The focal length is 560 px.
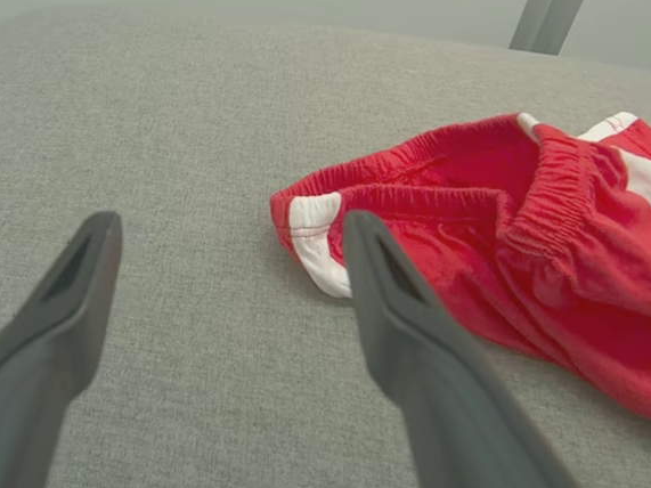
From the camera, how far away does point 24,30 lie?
432 millimetres

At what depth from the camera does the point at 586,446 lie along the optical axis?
0.802 feet

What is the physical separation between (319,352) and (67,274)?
0.563ft

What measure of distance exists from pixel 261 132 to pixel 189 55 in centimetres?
12.3

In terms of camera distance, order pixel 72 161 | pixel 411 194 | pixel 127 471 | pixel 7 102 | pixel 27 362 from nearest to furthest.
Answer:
pixel 27 362 → pixel 127 471 → pixel 411 194 → pixel 72 161 → pixel 7 102

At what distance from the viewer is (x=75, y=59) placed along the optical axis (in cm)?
38.7

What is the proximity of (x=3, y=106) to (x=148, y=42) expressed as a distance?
5.41 inches

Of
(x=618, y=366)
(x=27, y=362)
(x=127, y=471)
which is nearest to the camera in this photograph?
(x=27, y=362)

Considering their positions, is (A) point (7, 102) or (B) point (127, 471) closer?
(B) point (127, 471)

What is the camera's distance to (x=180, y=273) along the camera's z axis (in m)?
0.255

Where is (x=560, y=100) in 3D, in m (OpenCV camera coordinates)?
(0.172, -0.108, 0.443)

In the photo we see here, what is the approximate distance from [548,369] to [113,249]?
0.724ft

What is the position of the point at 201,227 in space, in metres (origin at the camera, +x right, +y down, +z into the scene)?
(-0.062, -0.008, 0.276)

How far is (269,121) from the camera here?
0.353m

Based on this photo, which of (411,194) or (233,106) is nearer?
(411,194)

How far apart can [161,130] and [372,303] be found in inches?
10.73

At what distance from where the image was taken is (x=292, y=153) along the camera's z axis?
1.091ft

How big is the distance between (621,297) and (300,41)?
335 mm

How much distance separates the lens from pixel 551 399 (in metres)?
0.254

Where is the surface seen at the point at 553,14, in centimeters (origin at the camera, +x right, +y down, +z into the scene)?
(31.6, -32.4, 82.2)

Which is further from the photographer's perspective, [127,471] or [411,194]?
[411,194]

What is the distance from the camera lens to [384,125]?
0.369 m

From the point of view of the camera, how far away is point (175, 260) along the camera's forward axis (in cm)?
25.9
